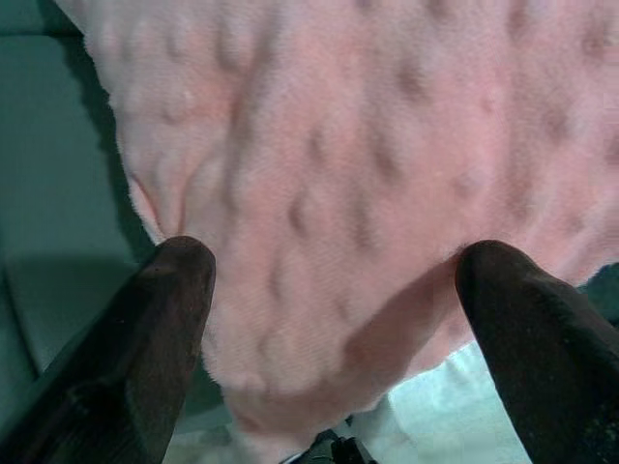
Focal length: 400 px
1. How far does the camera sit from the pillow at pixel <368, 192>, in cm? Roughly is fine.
From the viewpoint of this photo, the pillow at pixel <368, 192> is 9 cm away.
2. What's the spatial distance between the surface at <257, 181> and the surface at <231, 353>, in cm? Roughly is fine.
Measured point to point, the surface at <257, 181> and the surface at <231, 353> are 5 cm apart.
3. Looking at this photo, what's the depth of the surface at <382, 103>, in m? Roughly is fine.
The estimated depth of the surface at <382, 103> from the camera is 0.09 m.
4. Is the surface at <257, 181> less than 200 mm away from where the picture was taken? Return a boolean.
true
